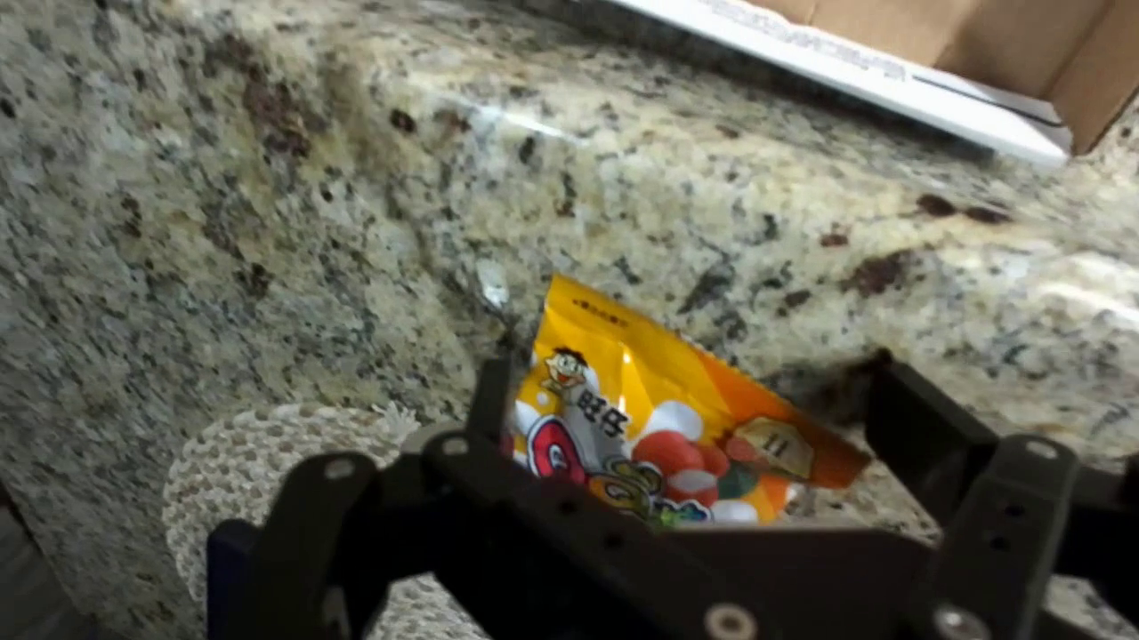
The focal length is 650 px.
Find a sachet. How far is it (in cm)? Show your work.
Location: (623, 381)
Opposite edges: (530, 364), (790, 501)
Size in the image = sqrt((790 - 530)**2 + (501 - 364)**2) = 294 px
Actual size ~ 7.8 cm
Depth = focal length * actual size / size in the image = 650 * 7.8 / 294 = 17.2 cm
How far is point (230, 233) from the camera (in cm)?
21.1
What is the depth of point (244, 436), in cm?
26.7
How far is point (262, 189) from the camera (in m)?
0.196
